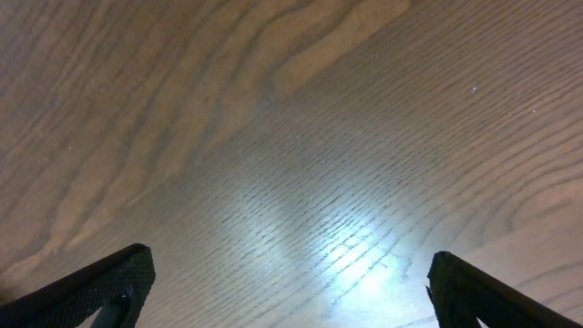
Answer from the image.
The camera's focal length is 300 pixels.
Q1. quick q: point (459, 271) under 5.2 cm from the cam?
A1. Nope

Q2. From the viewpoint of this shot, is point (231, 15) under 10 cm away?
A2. Nope

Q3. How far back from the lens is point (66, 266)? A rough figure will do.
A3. 26 cm

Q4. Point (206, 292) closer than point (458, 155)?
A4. Nope

